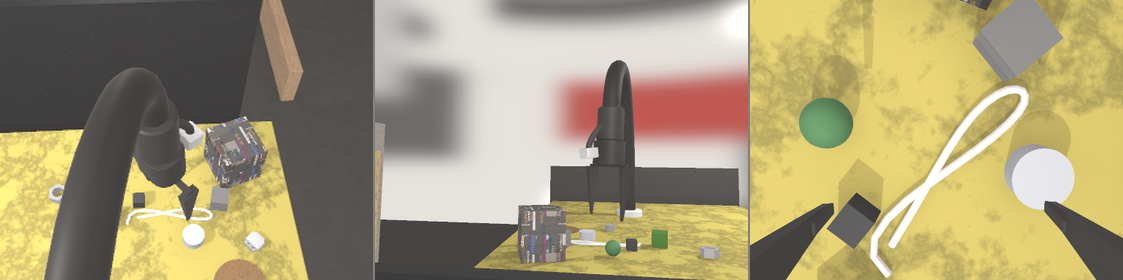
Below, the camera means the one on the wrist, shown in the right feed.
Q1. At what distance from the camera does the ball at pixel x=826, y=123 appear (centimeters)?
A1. The camera is 16.4 cm from the ball at pixel x=826, y=123.

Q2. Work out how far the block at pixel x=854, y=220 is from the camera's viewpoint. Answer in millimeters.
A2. It's 181 mm away.

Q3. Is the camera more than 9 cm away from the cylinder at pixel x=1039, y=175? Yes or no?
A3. Yes

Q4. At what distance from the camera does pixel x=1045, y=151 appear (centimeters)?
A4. Estimated at 17.8 cm.

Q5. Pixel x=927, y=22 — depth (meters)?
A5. It's roughly 0.188 m from the lens.

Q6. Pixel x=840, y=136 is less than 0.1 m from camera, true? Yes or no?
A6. No

